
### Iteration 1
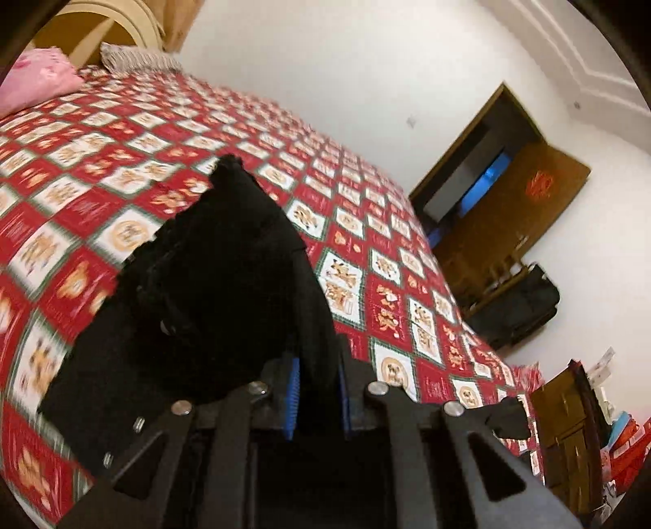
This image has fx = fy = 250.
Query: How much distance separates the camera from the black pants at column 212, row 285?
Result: 0.14 m
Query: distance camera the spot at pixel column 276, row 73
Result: 1.52 m
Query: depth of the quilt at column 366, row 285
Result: 0.41 m
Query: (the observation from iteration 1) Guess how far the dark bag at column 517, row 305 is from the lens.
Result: 1.56 m

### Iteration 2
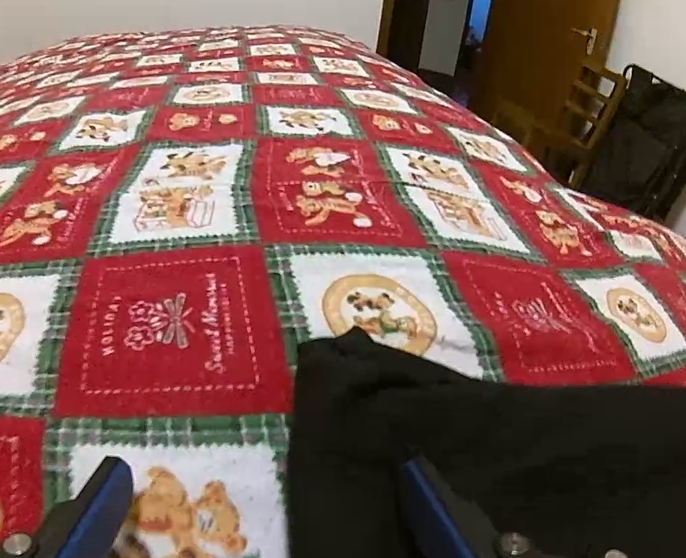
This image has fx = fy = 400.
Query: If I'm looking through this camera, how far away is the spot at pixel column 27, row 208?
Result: 0.21 m
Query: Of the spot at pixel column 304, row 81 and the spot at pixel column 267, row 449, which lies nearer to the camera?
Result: The spot at pixel column 267, row 449
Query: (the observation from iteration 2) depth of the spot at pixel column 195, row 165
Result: 0.27 m
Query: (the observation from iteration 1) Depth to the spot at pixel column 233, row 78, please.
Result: 1.53 m
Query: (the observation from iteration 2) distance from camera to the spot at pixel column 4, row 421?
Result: 0.11 m
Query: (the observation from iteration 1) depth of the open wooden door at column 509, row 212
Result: 2.07 m
